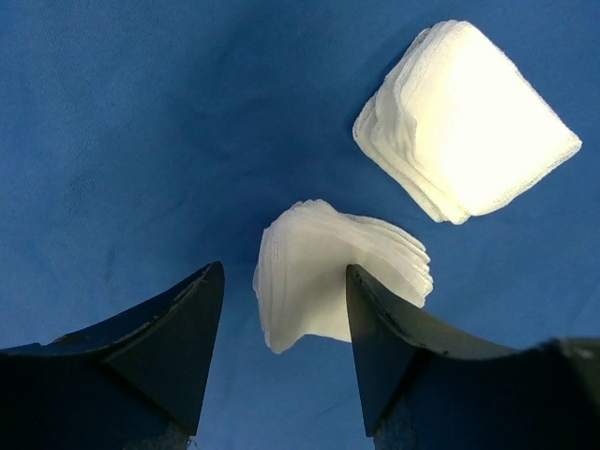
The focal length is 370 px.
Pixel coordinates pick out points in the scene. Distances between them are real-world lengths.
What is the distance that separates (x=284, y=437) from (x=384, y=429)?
0.158 metres

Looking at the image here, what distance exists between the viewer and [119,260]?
159 mm

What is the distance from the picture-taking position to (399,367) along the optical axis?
7.1 cm

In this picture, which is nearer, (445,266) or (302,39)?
(302,39)

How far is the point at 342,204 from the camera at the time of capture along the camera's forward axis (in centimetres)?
16.1

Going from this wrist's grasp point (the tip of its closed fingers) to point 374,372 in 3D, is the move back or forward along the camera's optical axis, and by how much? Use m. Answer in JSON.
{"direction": "back", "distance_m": 0.055}

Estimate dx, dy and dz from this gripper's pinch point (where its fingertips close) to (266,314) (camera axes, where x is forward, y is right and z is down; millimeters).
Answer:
(3, -8, 18)

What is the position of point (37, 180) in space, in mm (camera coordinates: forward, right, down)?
(142, -102, -19)

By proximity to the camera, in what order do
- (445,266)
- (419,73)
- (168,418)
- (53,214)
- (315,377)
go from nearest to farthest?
(168,418) < (419,73) < (53,214) < (445,266) < (315,377)

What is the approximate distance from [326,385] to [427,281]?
8.9 centimetres

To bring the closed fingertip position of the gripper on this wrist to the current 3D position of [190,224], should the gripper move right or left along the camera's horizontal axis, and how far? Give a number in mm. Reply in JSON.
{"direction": "left", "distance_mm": 41}

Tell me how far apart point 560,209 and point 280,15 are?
0.155 m

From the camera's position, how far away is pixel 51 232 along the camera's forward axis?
151 millimetres

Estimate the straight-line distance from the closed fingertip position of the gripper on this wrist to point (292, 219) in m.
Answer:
0.021

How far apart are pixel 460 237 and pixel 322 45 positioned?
10.7 cm

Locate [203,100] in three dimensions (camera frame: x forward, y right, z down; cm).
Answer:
(13.7, -3.5, -4.8)

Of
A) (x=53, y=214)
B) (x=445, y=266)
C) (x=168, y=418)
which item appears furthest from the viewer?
(x=445, y=266)

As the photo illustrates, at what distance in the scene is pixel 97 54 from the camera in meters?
0.127

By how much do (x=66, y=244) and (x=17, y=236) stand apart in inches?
0.74

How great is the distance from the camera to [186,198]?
152 mm

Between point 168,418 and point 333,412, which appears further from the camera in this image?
point 333,412

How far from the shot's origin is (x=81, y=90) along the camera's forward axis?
0.131 m

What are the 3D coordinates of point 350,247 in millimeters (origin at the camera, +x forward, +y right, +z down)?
(148, 21, 8)

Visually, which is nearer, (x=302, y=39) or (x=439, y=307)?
(x=302, y=39)

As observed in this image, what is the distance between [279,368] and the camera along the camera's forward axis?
196 mm

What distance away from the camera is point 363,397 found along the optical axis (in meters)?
0.111
